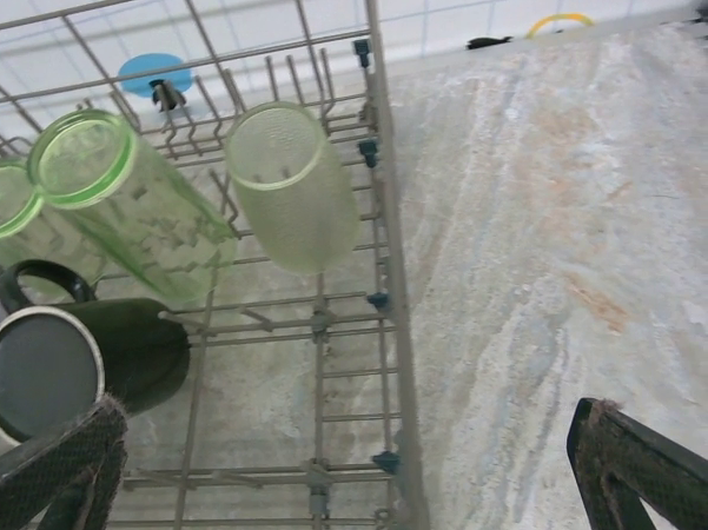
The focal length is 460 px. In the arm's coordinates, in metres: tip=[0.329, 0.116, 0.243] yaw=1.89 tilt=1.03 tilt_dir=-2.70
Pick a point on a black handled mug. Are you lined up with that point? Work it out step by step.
Black handled mug: at (54, 357)
Going straight down, the gripper lands at: (405, 495)
Offset right in the image ≈ -0.183 m
Offset up in the image ≈ 0.066 m
Image right, in the arm's axes = (cos(yaw), sin(yaw)) = (cos(1.89), sin(1.89)) = (-0.314, 0.949)
Image up, in the arm's axes = (-sin(yaw), cos(yaw)) = (-0.949, -0.314)
Move = offset right × image right + offset up × image up = -0.183 × (-0.314, 0.949) + 0.066 × (-0.949, -0.314) = (-0.005, -0.194) m
Goal = tip + move = (0.329, 0.116) + (-0.005, -0.194) = (0.324, -0.078) m
Length of the move = √((-0.005)² + (-0.194)²) = 0.194 m
Lined up (within 0.02 m)? 0.194 ≥ 0.02, so no
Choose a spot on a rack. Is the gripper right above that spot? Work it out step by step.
Rack: at (313, 312)
Going straight down, the gripper lands at: (405, 495)
Offset right in the image ≈ -0.060 m
Offset up in the image ≈ 0.123 m
Image right, in the arm's axes = (cos(yaw), sin(yaw)) = (cos(1.89), sin(1.89)) = (-0.314, 0.949)
Image up, in the arm's axes = (-sin(yaw), cos(yaw)) = (-0.949, -0.314)
Move = offset right × image right + offset up × image up = -0.060 × (-0.314, 0.949) + 0.123 × (-0.949, -0.314) = (-0.098, -0.096) m
Goal = tip + move = (0.329, 0.116) + (-0.098, -0.096) = (0.231, 0.020) m
Length of the move = √((-0.098)² + (-0.096)²) = 0.137 m
Lined up (within 0.02 m)? 0.137 ≥ 0.02, so no
